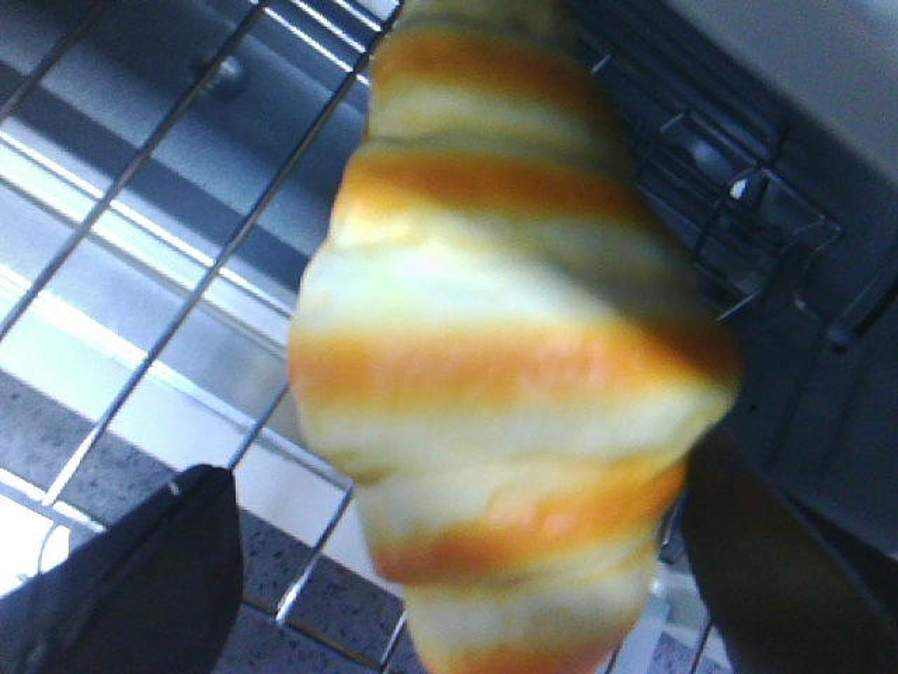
How far is the bread at (512,365) from where the fingertips are?

roughly 31 mm

